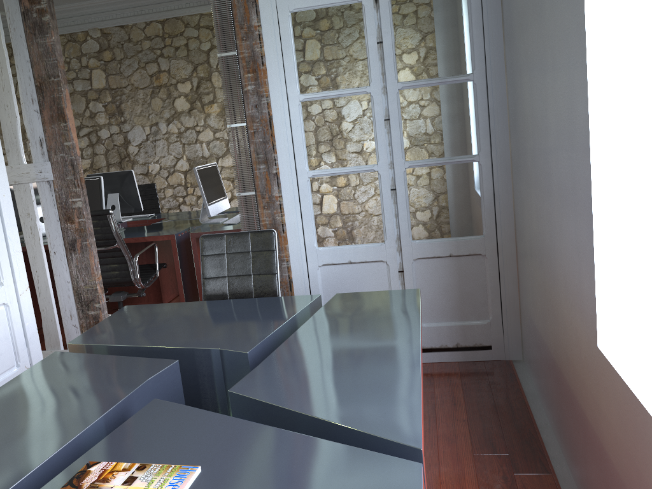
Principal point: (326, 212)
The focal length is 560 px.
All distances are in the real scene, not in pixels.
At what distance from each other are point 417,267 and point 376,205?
422mm

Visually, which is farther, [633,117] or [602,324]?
[602,324]

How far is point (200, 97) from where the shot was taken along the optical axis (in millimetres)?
6290

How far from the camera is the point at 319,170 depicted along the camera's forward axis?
10.5 ft

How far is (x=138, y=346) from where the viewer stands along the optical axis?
221 cm

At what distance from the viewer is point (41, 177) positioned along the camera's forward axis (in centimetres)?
358

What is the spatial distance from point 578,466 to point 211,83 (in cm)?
528

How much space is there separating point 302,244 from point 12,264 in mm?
1699

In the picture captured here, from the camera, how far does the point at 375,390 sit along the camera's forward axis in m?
1.63

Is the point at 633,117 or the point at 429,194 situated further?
the point at 429,194

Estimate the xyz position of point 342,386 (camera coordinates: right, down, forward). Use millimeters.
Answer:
(48, 515, 1672)

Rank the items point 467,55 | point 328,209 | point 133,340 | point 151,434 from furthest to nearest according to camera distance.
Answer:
1. point 328,209
2. point 467,55
3. point 133,340
4. point 151,434

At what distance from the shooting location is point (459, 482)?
220cm

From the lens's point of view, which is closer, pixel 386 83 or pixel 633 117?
pixel 633 117

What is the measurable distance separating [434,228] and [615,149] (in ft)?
5.29

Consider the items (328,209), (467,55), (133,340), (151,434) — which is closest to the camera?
(151,434)

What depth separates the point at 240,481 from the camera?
1.27 metres

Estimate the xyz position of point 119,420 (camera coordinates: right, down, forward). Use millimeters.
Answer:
(-634, 636, 1729)

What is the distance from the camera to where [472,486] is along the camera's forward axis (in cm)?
217

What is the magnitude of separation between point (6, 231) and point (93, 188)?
5.09 feet

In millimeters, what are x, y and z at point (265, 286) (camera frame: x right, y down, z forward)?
(-317, 389, 2968)

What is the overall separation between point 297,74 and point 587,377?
6.93 feet

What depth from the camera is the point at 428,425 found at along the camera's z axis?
103 inches
